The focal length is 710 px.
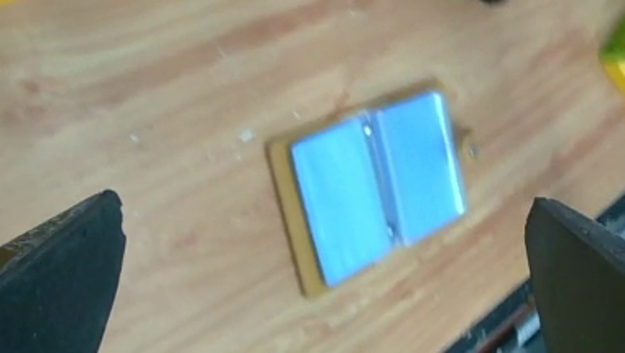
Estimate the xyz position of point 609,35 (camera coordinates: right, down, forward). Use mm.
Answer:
(284, -135, 663)

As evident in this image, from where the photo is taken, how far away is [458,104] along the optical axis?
534 mm

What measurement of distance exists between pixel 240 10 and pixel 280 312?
0.607 feet

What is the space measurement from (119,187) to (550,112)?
0.387 m

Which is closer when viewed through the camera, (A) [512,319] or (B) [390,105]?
(B) [390,105]

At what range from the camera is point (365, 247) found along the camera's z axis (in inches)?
18.53

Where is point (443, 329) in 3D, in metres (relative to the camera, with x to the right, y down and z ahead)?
(0.097, 0.113, 0.534)

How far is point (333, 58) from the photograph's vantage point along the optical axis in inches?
18.10

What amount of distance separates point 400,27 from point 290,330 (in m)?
0.220

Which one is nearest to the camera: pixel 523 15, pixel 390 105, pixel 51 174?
pixel 51 174

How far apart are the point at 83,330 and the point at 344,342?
0.363 meters

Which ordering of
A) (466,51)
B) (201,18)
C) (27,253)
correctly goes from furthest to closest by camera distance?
(466,51)
(201,18)
(27,253)

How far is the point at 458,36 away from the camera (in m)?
0.532

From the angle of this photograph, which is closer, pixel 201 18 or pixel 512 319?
pixel 201 18

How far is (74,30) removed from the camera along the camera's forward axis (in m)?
0.359

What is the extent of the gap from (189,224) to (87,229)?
0.278m

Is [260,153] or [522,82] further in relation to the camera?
[522,82]

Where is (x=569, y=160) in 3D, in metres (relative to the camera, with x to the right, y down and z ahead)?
(0.229, -0.015, 0.627)

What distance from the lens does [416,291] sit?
515 millimetres

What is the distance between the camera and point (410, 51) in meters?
0.503

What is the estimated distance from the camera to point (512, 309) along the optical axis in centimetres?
59.1

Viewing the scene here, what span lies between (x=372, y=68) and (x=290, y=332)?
0.597ft

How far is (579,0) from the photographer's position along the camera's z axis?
2.068ft
